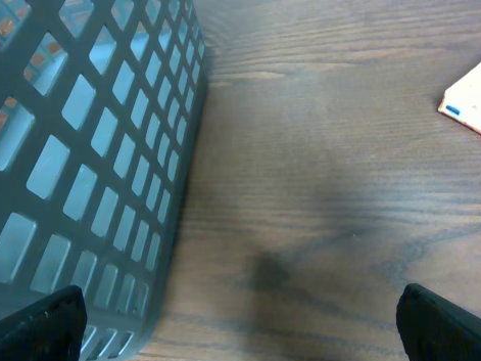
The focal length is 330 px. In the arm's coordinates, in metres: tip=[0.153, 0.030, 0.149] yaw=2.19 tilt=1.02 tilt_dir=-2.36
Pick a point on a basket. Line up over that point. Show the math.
Basket: pixel (58, 88)
Where the gripper would land: (294, 350)
Offset right in the picture ≈ -0.072 m
Offset up in the picture ≈ 0.085 m
Picture right, in the arm's axes = (cos(yaw), sin(yaw)) = (cos(2.19), sin(2.19)) = (-0.580, 0.814)
Picture up, in the arm's axes = (-sin(yaw), cos(yaw)) = (-0.814, -0.580)
Move = offset right × picture right + offset up × picture up = -0.072 × (-0.580, 0.814) + 0.085 × (-0.814, -0.580) = (-0.027, -0.108) m
Goal = tip + move = (0.153, 0.030) + (-0.027, -0.108) = (0.126, -0.078) m
Length of the move = √((-0.027)² + (-0.108)²) = 0.111 m
Already lined up (within 0.02 m)? 0.111 ≥ 0.02, so no
